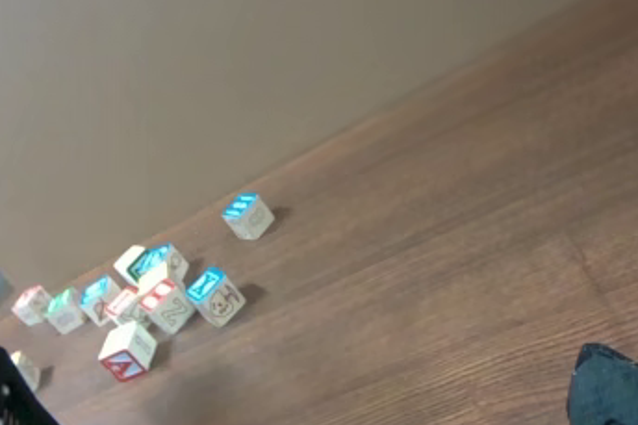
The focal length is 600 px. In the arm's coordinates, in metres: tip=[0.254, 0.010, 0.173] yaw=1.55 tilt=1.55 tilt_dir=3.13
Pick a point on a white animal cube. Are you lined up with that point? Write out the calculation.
White animal cube: pixel (214, 292)
Going straight down, the gripper lands: below the image
Error right in the image ≈ -0.161 m
Error up in the image ≈ 0.297 m
Image right, in the arm's axes = (cos(yaw), sin(yaw)) = (cos(1.55), sin(1.55)) = (0.021, 1.000)
Image up, in the arm's axes = (-sin(yaw), cos(yaw)) = (-1.000, 0.021)
Move = error right * image right + error up * image up = -0.161 * (0.021, 1.000) + 0.297 * (-1.000, 0.021) = (-0.300, -0.155) m
Goal = tip + move = (0.254, 0.010) + (-0.300, -0.155) = (-0.046, -0.145) m
Distance to move = sqrt((-0.300)^2 + (-0.155)^2) = 0.338 m
Lined up (within 0.02 m)? 0.338 >= 0.02, so no
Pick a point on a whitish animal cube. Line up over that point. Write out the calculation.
Whitish animal cube: pixel (127, 353)
Going straight down, the gripper lands: below the image
Error right in the image ≈ -0.244 m
Error up in the image ≈ 0.280 m
Image right, in the arm's axes = (cos(yaw), sin(yaw)) = (cos(1.55), sin(1.55)) = (0.021, 1.000)
Image up, in the arm's axes = (-sin(yaw), cos(yaw)) = (-1.000, 0.021)
Move = error right * image right + error up * image up = -0.244 * (0.021, 1.000) + 0.280 * (-1.000, 0.021) = (-0.285, -0.238) m
Goal = tip + move = (0.254, 0.010) + (-0.285, -0.238) = (-0.031, -0.228) m
Distance to move = sqrt((-0.285)^2 + (-0.238)^2) = 0.371 m
Already lined up (within 0.02 m)? 0.371 >= 0.02, so no
